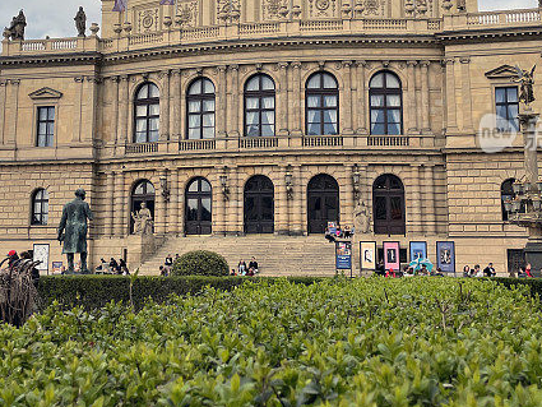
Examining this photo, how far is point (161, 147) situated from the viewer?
1841 inches

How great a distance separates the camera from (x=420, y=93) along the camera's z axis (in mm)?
44754

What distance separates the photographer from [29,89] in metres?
48.5

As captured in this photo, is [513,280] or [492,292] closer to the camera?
[492,292]

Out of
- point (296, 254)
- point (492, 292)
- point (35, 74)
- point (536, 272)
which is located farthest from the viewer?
point (35, 74)

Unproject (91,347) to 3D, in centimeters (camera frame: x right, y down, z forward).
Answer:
(-153, 121, 579)

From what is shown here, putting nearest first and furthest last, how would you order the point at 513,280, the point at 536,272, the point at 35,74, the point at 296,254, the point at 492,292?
the point at 492,292, the point at 513,280, the point at 536,272, the point at 296,254, the point at 35,74

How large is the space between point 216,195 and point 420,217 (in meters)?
13.5

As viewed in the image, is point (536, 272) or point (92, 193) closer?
point (536, 272)

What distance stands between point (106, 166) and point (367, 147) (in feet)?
61.3

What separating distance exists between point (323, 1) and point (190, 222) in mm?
19583

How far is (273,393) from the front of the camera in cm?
404

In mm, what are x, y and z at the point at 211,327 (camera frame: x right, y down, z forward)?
(-565, 1143, 6402)

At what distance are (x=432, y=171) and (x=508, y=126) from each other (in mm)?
5487

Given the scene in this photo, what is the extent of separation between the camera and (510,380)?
4.54 meters

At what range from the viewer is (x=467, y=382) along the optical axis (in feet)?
13.2

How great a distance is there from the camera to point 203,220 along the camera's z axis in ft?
151

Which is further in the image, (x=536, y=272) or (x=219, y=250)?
(x=219, y=250)

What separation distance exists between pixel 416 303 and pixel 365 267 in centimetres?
2813

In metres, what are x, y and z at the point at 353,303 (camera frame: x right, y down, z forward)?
(1.10, 1.31, 9.19)

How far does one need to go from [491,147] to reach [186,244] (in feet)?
66.6

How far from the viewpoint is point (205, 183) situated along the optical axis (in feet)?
152

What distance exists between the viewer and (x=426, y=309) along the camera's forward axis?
8495 mm
